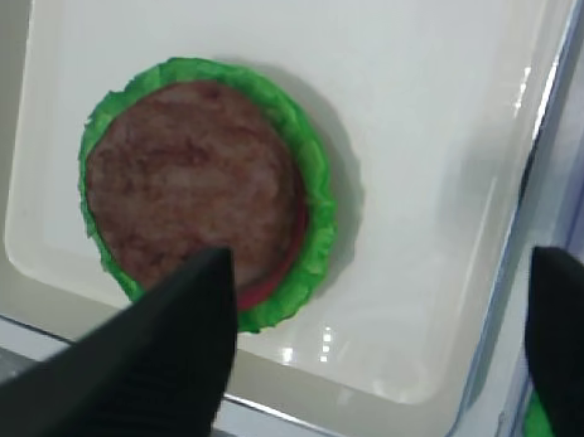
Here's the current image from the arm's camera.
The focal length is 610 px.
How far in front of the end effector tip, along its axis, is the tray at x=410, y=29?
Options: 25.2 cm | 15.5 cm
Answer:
15.5 cm
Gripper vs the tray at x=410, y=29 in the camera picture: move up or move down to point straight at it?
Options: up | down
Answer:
up
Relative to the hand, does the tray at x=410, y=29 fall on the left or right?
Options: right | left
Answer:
right
